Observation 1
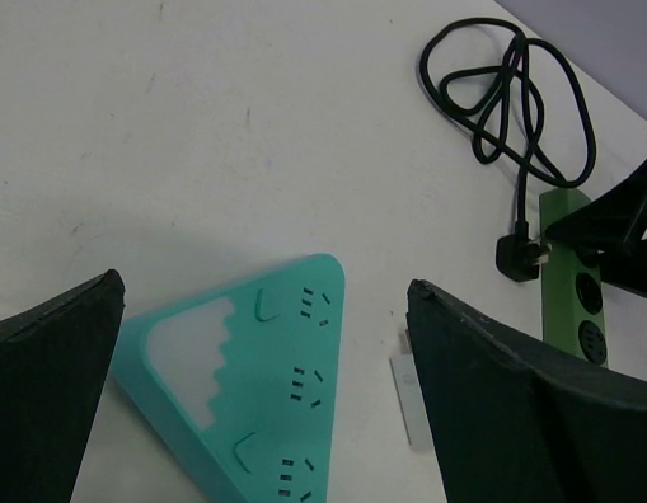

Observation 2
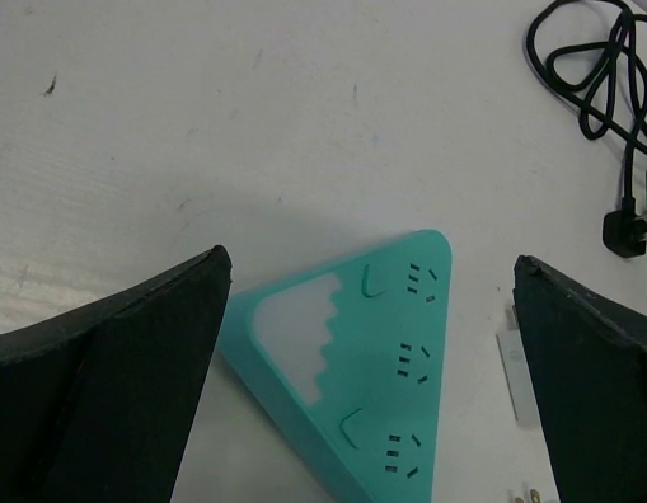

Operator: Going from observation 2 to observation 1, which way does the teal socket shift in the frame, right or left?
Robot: left
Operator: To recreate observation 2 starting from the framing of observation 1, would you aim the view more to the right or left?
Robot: left
